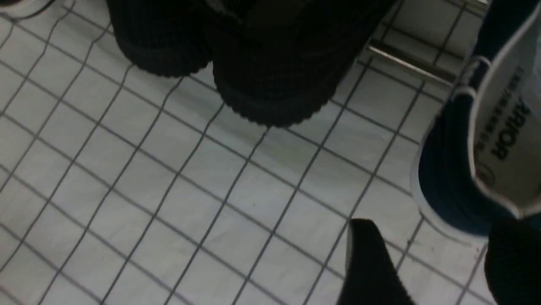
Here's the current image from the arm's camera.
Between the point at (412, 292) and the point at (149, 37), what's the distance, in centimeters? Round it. 26 cm
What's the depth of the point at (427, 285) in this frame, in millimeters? 293 mm
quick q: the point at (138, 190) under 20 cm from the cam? No
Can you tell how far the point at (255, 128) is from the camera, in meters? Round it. 0.34 m
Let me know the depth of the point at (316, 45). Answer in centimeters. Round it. 21 cm
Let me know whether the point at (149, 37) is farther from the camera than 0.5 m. No
